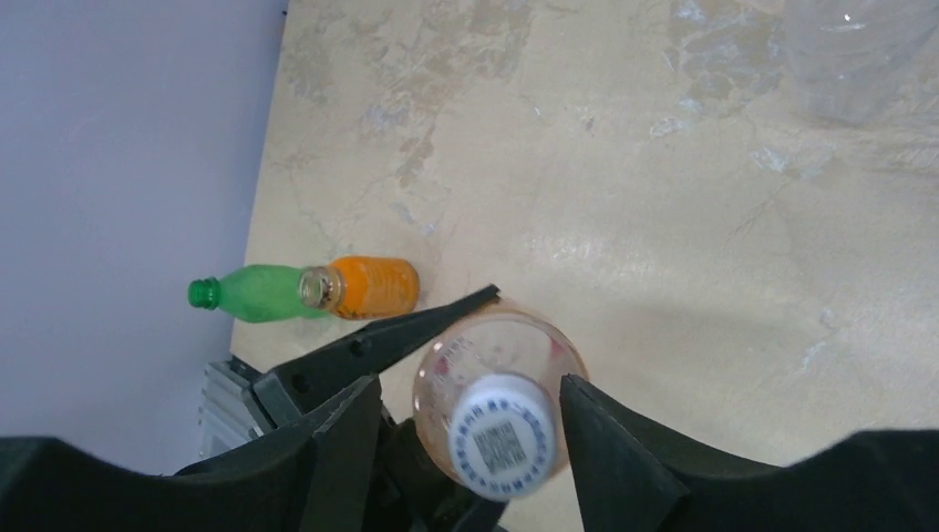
Consider two statements: the green bottle @ (256, 294) is to the right of the white cap @ (503, 437), and the green bottle @ (256, 294) is to the left of the white cap @ (503, 437). Which statement holds, the second claim or the first claim?
Answer:
the second claim
To make 'the white cap @ (503, 437) is ___ the camera than the green bottle @ (256, 294)' true, which would you put in the blank, farther from or closer to?
Answer:
closer to
Suppose a depth sensor read the white cap @ (503, 437) as exactly as far away as the green bottle @ (256, 294), and the reading for the green bottle @ (256, 294) was accurate. Was the reading for the white cap @ (503, 437) too low or too high?
Answer:
too high
Say the green bottle @ (256, 294) is blown leftward. Does it drift toward the edge or the middle of the image?
Answer:
the edge
Scanned at equal distance, which of the white cap @ (503, 437) or the small orange bottle @ (367, 287) would fill more pixels of a time-of-flight sensor's image?
Answer:
the small orange bottle
Supposing the image were spun a quarter turn twice, would the dark green cap @ (204, 287) lie to the right or left of the small orange bottle @ (367, 287)?
Answer:
right
